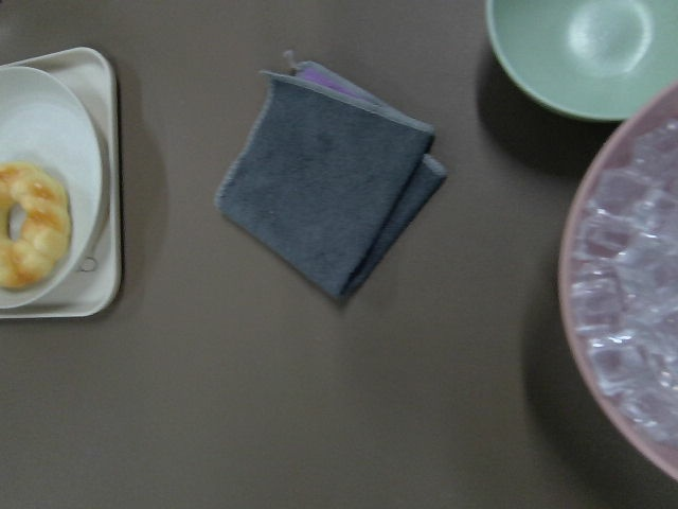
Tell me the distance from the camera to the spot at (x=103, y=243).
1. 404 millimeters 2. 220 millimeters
1
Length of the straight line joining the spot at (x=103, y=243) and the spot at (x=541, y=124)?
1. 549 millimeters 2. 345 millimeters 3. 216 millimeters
2
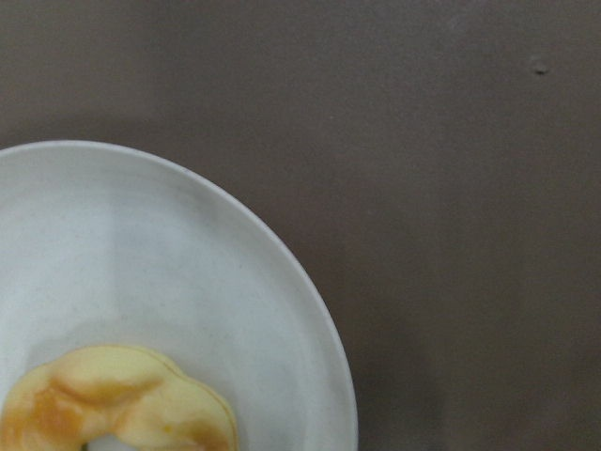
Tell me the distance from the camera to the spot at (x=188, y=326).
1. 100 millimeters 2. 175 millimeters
2
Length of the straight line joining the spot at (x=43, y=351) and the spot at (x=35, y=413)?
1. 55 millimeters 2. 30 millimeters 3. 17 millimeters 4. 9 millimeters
2
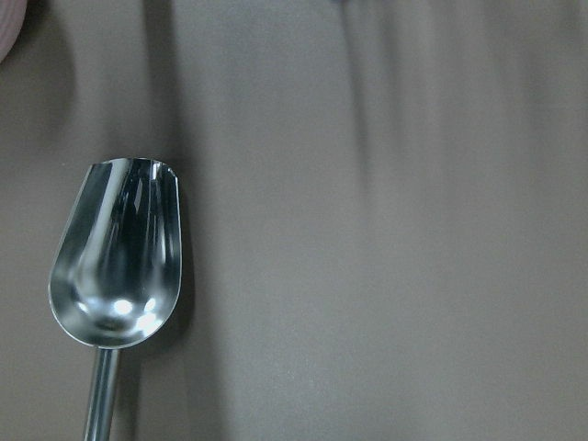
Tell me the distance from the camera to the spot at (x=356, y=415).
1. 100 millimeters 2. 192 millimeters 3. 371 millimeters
3
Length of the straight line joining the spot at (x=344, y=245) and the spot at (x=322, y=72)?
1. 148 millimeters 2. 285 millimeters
1
